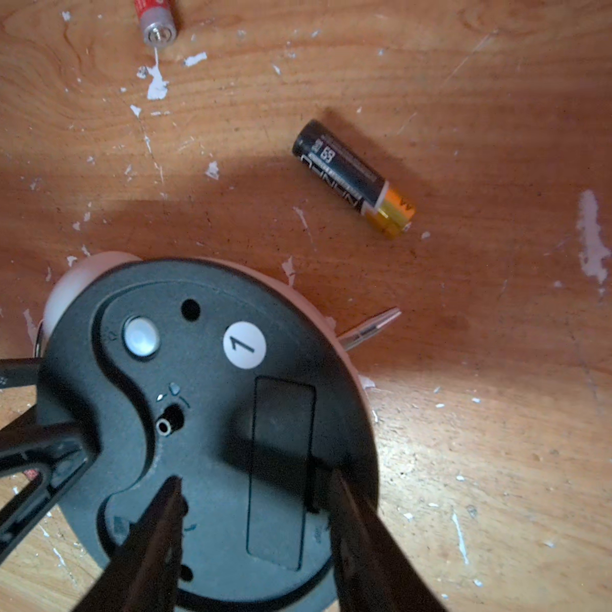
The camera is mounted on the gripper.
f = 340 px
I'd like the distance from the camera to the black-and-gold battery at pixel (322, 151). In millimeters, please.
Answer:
around 121 millimeters
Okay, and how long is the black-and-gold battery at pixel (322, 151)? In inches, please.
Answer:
around 1.9 inches
